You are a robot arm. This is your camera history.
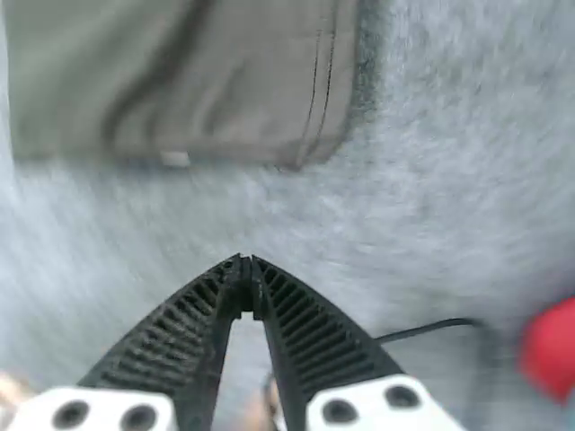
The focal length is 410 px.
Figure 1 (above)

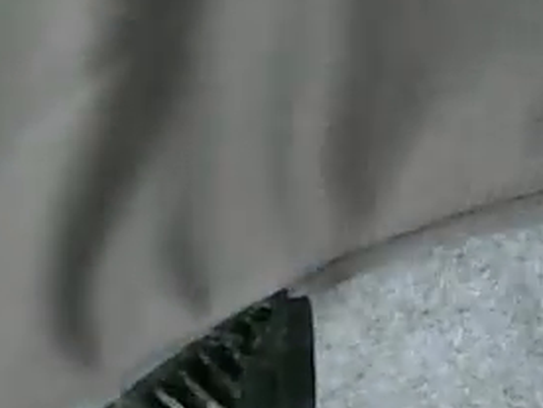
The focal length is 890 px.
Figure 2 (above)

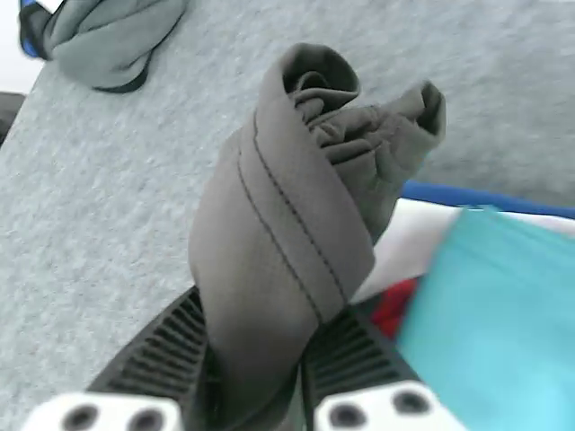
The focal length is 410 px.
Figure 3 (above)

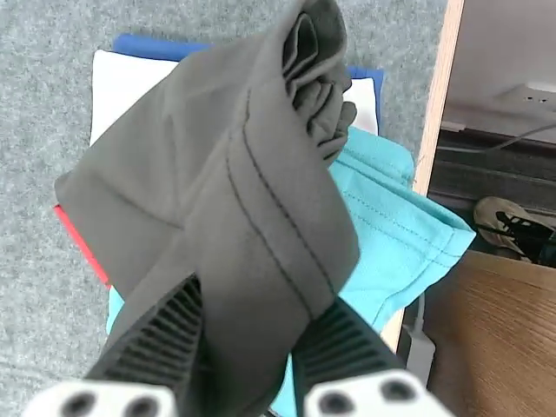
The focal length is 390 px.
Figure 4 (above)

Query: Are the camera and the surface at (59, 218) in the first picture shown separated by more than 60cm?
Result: No
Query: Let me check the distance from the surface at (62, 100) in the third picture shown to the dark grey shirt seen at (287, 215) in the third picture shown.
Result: ~39.6cm
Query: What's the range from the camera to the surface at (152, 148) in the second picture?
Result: ~13.8cm
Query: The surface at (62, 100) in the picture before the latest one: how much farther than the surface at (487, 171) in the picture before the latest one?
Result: ~14.6cm
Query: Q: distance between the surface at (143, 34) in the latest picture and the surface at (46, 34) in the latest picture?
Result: ~6.8cm
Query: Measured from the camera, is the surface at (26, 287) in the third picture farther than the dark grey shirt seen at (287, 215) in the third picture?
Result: Yes
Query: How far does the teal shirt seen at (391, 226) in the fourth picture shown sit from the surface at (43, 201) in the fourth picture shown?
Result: ~23.5cm
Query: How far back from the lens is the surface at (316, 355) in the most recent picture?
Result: ~8.9cm
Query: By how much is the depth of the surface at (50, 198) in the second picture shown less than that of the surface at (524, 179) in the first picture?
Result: 6.8cm
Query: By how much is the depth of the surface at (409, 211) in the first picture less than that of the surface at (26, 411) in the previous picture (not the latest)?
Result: 12.3cm
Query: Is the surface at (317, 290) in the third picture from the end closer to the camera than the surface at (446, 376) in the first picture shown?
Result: Yes
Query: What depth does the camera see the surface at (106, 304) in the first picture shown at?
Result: ~25.7cm
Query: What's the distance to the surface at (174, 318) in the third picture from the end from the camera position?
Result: ~14.6cm
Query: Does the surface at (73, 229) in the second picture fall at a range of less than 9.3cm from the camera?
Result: No
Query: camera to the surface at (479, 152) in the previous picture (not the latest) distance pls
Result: ~26.0cm
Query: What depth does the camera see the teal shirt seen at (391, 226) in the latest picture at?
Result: ~22.6cm
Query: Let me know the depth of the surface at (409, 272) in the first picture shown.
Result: ~22.9cm
